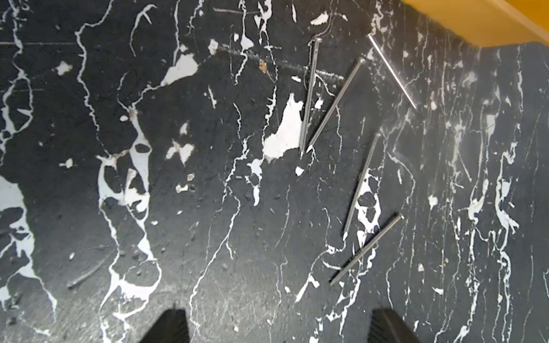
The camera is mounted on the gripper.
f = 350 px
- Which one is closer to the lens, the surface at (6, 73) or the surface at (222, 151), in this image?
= surface at (6, 73)
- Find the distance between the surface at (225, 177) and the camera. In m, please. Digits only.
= 0.204
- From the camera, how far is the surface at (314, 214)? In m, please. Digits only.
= 0.235
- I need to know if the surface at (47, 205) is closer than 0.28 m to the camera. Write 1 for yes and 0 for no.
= 1
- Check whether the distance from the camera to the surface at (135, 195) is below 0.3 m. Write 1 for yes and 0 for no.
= 1
